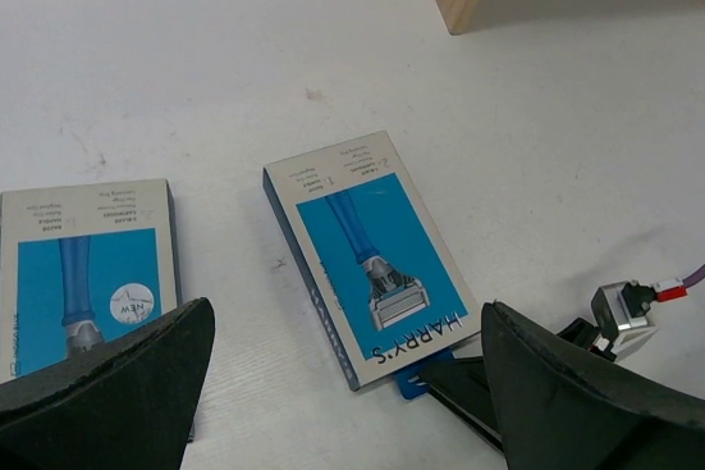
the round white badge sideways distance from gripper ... 15.7 cm to the left
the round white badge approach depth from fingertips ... 10.6 cm
